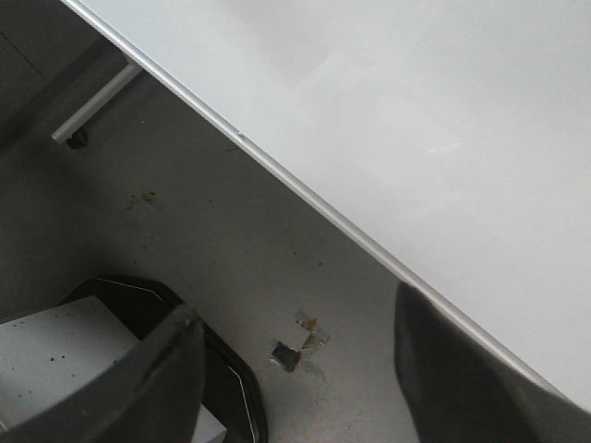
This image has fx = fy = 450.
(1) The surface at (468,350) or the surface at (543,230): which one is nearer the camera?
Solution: Should be the surface at (468,350).
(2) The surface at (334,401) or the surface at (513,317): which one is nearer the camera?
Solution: Should be the surface at (513,317).
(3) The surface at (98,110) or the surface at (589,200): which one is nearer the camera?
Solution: Should be the surface at (589,200).
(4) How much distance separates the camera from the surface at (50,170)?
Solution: I'd say 121 centimeters.
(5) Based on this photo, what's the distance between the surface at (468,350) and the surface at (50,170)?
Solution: Around 132 centimeters.
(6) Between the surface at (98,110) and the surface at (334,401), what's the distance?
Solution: That's roughly 95 centimeters.
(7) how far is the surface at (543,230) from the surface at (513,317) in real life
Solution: About 10 centimeters, straight-line.
